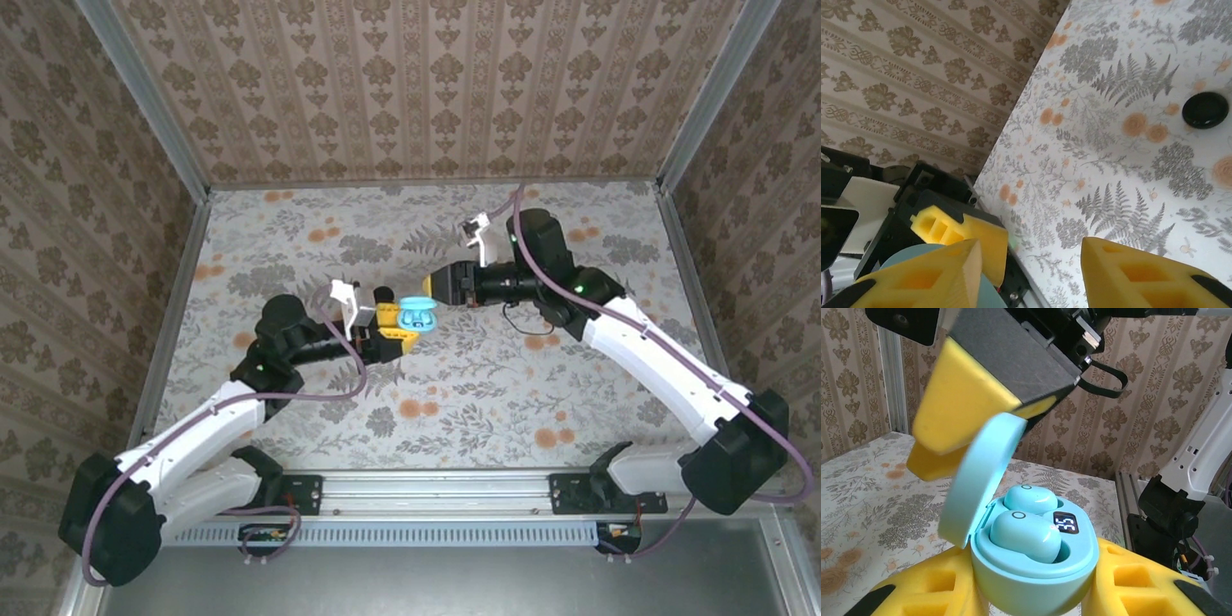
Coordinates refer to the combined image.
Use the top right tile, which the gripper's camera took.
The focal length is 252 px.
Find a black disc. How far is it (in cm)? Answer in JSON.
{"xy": [1205, 109], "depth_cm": 30.6}
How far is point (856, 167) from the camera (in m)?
0.212
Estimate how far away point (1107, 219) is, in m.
0.379
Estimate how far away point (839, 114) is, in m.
0.561
